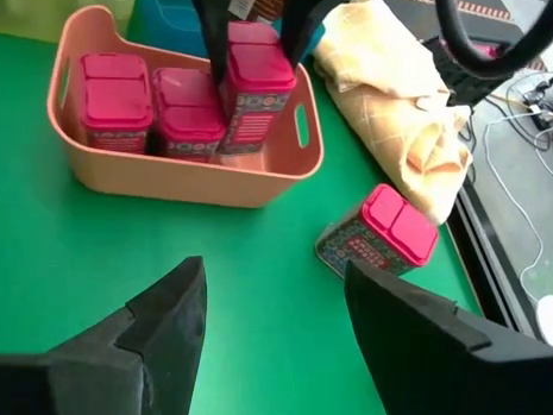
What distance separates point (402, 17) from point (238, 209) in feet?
8.699

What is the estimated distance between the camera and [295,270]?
1.144 ft

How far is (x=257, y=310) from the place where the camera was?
0.316m

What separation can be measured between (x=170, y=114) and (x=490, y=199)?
2.099 meters

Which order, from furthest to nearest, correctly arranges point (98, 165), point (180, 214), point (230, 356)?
1. point (180, 214)
2. point (230, 356)
3. point (98, 165)

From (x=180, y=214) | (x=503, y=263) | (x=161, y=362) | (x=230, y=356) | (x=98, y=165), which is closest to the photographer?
(x=161, y=362)

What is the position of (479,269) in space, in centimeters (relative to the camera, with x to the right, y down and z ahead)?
(21.7, 6.6, 42.7)

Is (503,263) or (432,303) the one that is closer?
(432,303)

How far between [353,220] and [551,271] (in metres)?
2.066

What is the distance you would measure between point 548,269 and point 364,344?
2.258 meters

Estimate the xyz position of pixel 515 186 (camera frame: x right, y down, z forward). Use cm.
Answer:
(128.2, -11.5, 216.1)

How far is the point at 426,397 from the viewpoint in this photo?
0.070 meters

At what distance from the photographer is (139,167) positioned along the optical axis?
0.266 metres

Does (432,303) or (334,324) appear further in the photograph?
(334,324)

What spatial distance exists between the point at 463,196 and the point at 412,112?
0.378 ft

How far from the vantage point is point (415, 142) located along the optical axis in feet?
1.409

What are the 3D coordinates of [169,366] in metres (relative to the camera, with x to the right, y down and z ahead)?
(-0.019, 0.029, 0.068)

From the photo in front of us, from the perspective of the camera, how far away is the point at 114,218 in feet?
0.991

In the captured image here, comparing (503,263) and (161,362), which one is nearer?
(161,362)

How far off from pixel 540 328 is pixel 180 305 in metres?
2.021

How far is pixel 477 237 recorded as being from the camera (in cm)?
44.1

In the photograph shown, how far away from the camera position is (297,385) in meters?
0.301

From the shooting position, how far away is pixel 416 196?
0.421 meters
